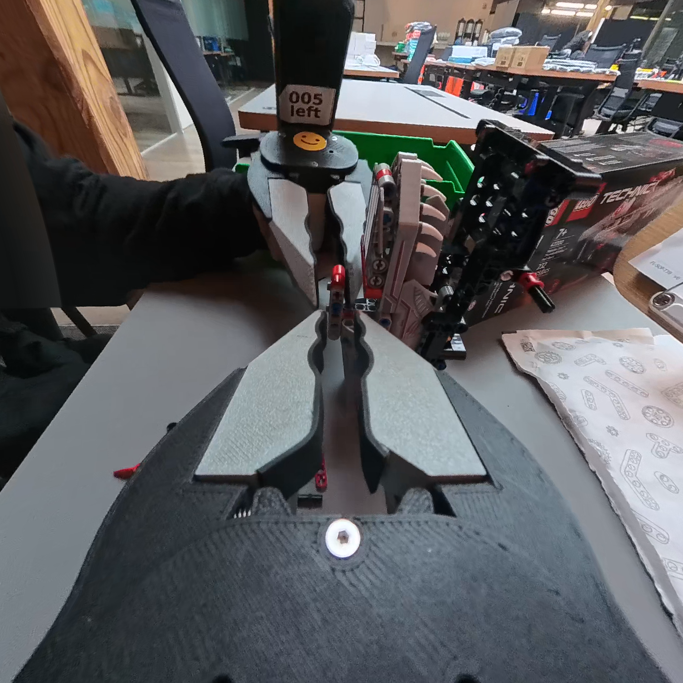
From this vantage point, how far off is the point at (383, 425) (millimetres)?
76 mm
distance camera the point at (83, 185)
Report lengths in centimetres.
29.9 cm
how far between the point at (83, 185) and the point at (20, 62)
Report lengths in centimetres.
67.2 cm
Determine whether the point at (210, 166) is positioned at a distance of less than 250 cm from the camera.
Yes
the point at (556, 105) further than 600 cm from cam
No
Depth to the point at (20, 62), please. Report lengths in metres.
0.609 m
